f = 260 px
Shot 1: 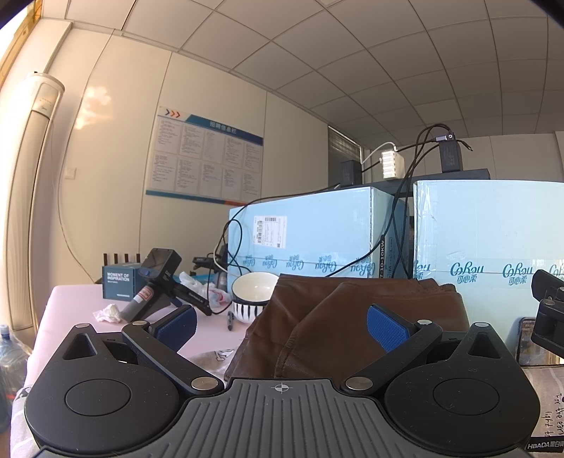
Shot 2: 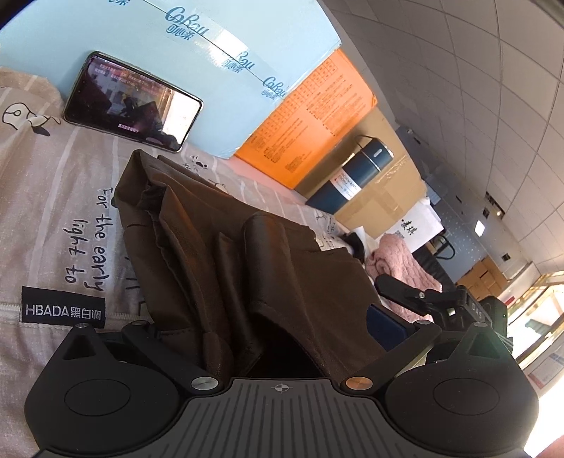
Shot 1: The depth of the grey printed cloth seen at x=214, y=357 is 304 millimeters.
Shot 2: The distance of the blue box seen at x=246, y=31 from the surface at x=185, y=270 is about 285 millimeters.
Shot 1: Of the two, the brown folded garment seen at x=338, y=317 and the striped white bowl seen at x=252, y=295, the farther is the striped white bowl.
